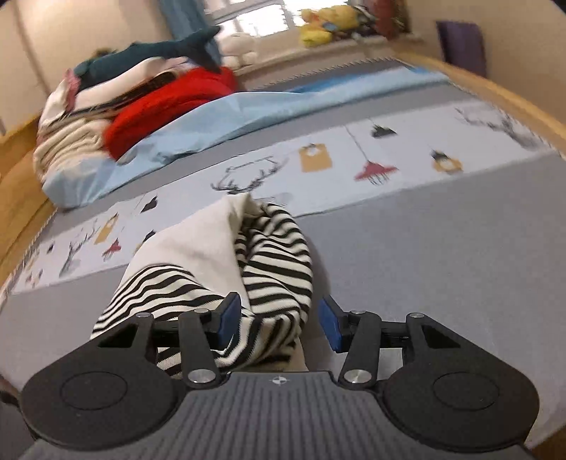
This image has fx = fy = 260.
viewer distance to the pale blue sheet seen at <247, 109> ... 0.77 m
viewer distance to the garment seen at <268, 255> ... 0.26 m
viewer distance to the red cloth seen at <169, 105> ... 0.81 m
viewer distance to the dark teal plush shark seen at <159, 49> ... 0.83 m
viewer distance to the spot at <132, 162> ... 0.93 m
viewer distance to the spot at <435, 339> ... 0.07 m
